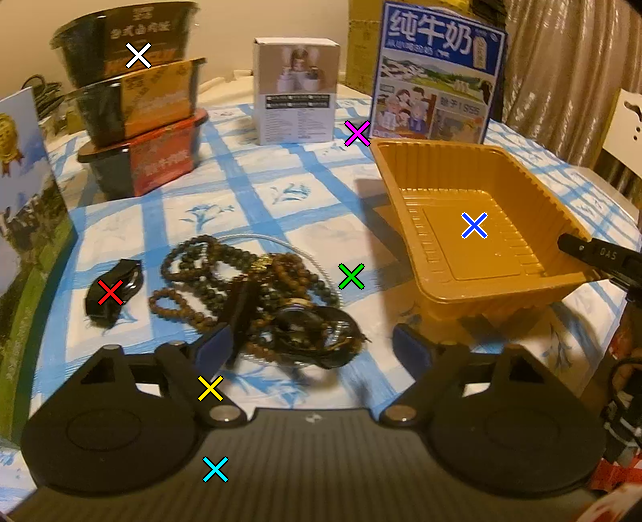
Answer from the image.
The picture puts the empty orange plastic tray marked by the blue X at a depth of 32.7 centimetres.
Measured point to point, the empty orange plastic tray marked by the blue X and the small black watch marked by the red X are 38.9 centimetres apart.
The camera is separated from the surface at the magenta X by 56.0 centimetres.
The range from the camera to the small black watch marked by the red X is 20.4 centimetres.
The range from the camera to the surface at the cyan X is 4.2 centimetres.
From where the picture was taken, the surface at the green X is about 26.7 centimetres away.
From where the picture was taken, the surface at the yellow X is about 7.0 centimetres away.
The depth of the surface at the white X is 25.1 centimetres.
